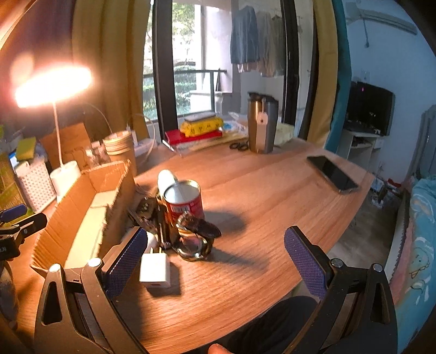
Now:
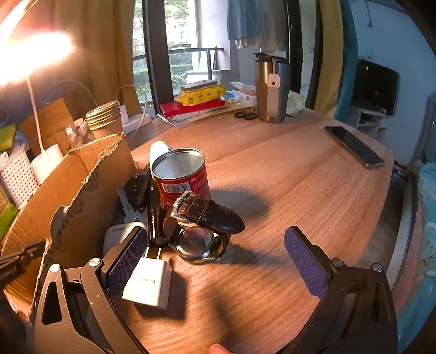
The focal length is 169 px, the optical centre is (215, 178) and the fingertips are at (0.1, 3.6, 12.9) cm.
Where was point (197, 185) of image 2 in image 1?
[195, 207]
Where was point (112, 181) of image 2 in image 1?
[124, 200]
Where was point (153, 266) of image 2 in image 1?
[158, 258]
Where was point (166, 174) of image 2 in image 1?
[173, 199]
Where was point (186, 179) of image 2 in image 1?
[187, 203]
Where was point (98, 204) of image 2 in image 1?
[116, 218]
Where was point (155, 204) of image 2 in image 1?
[162, 219]
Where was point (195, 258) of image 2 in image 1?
[190, 256]
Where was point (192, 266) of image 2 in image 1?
[188, 262]
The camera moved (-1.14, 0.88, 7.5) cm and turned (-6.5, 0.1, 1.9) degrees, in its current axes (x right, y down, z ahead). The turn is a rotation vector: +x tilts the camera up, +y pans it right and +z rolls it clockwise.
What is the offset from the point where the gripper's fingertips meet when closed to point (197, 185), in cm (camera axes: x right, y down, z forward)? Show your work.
Match in image 1: (195, 207)
Lens distortion: small
With the camera's turn undone = (195, 207) rotated by (6.5, -0.1, -1.9) degrees = (196, 188)
Disparity in y = 188 - 185 = 3 px, too small to triangulate
Estimated depth: about 15.8 cm
Right of the camera = (x - centre x) * depth / focal length = (197 - 215) * 15.8 / 169 = -1.7 cm
Down from the camera = (y - centre y) * depth / focal length = (185 - 178) * 15.8 / 169 = 0.7 cm
Offset = (right, down, depth) - fingertips = (-1.7, 0.7, 15.8) - (0.1, 3.6, 12.9) = (-1.8, -2.9, 2.9) cm
Between the fingers? no
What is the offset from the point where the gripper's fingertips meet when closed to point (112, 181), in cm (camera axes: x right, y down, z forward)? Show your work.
Match in image 1: (124, 200)
Lens distortion: too large to triangulate
Estimated depth: about 17.5 cm
Right of the camera: about -12.4 cm
Down from the camera: about 0.4 cm
Offset = (right, down, depth) - fingertips = (-12.4, 0.4, 17.5) - (0.1, 3.6, 12.9) = (-12.5, -3.2, 4.6) cm
Between the fingers? no
